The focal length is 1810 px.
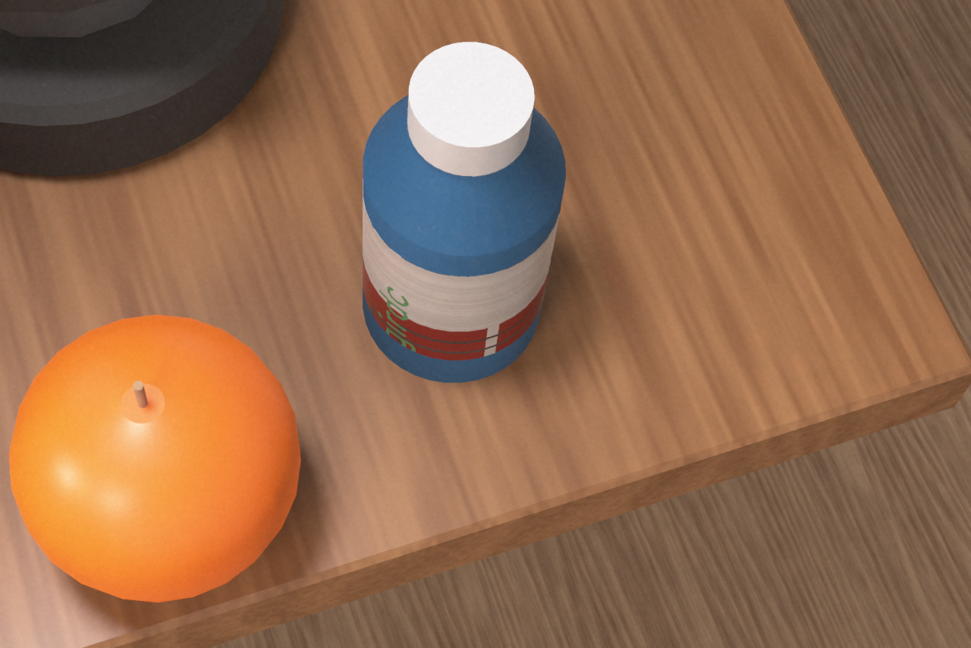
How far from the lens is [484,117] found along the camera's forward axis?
0.428 meters

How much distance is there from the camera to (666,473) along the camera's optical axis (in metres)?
0.511

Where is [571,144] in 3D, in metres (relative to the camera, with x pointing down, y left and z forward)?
(-0.055, -0.026, 0.554)

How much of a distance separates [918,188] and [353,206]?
1.075 meters

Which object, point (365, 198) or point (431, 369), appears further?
point (431, 369)

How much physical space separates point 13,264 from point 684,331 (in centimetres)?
19.5

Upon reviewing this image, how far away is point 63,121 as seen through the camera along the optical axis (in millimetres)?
509

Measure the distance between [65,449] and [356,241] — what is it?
0.131 meters

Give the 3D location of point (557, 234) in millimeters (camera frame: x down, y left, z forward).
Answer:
(-27, -21, 539)

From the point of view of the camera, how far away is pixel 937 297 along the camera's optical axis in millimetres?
537

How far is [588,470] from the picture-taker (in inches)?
19.91

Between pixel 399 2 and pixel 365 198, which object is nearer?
pixel 365 198

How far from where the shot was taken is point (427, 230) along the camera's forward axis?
446mm

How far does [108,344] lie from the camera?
1.462 feet

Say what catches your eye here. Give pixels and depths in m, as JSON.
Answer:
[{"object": "bottle", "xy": [460, 216], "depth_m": 0.443}]

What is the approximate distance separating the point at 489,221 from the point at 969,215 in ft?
3.787

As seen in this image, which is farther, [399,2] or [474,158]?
[399,2]

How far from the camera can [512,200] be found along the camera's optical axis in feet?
1.457
